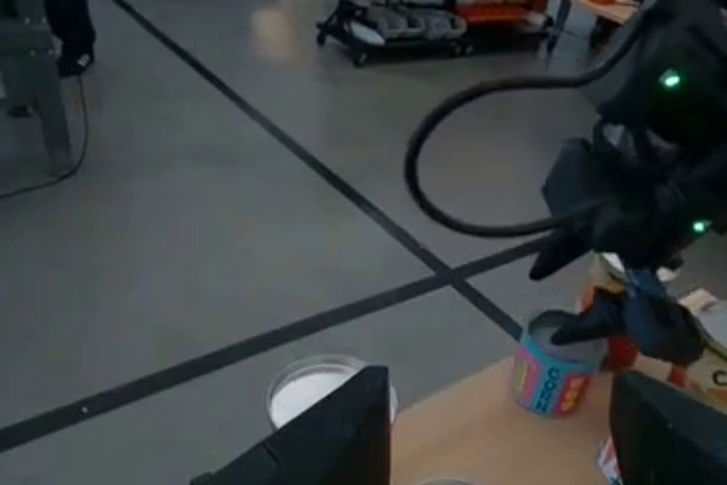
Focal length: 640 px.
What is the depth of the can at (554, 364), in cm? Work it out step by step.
Real size: about 5.7 cm
Edge pixels: (519, 347), (588, 381)
Size in pixels = sqrt((588 - 519)^2 + (381 - 347)^2) = 77 px
Distance = focal length * real size / size in pixels = 640 * 5.7 / 77 = 47.4 cm
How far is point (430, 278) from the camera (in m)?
2.38
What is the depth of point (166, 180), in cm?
255.3
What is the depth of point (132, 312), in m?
1.91
